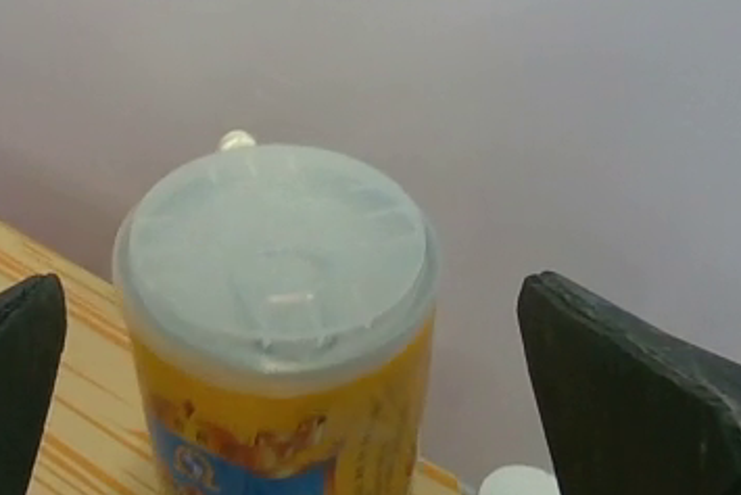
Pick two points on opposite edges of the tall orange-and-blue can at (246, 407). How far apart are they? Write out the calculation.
Actual size ≈ 5.9 cm
Endpoints: (145, 407), (422, 407)
Apparent size = 422 − 145 = 277 px
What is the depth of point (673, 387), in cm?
9.0
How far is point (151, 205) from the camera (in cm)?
17.6
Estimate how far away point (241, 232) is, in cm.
16.7
